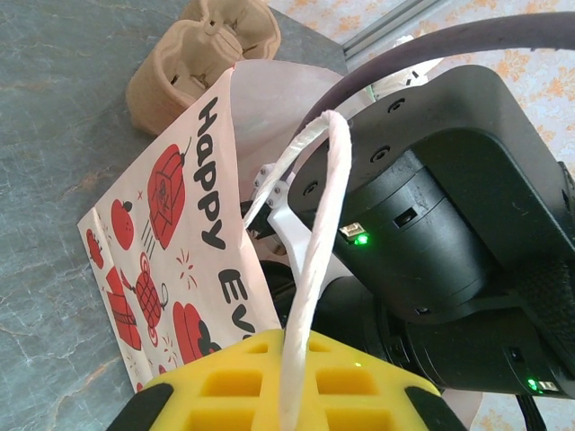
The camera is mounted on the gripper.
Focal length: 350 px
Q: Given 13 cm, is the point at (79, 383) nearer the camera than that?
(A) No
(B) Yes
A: (A) No
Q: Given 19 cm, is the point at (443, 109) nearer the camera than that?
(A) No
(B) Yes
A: (B) Yes
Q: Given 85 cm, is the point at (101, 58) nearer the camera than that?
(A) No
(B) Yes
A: (B) Yes
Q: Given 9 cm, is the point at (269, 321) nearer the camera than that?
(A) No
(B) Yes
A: (A) No
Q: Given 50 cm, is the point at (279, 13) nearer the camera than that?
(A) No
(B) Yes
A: (A) No
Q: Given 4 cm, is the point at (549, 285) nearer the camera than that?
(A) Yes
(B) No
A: (B) No
